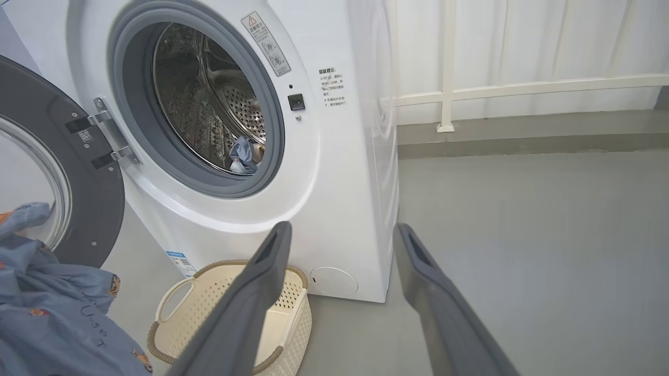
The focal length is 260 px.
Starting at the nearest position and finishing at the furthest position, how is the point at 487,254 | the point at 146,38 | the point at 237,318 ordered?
the point at 237,318
the point at 146,38
the point at 487,254

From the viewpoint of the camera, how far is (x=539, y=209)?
0.649 meters

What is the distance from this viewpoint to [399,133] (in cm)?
105.0

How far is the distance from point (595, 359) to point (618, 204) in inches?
17.58

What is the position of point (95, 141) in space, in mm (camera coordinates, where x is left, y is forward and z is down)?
(414, 430, -83)

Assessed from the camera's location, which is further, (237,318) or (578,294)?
(578,294)

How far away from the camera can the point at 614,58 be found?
783 millimetres

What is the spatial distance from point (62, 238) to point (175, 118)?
284mm

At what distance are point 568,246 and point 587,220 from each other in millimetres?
112

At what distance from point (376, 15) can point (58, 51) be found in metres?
0.500

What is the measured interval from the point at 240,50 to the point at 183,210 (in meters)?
0.364

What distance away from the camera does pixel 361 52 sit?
31.0 centimetres

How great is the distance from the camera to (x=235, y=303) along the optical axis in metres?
0.064

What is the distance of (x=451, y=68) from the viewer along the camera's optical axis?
2.900 feet

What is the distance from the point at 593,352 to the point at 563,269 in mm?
168

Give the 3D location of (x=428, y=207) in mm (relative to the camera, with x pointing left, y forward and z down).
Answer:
(-275, 747, 56)

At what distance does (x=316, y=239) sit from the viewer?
1.497 ft

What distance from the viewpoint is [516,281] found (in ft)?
1.643

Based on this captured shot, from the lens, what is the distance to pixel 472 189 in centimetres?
77.1

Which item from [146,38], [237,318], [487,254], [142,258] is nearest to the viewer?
[237,318]

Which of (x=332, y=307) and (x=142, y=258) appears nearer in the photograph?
(x=332, y=307)

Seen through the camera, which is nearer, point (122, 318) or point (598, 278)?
point (598, 278)

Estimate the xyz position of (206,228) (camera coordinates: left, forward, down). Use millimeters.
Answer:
(263, 528, 83)
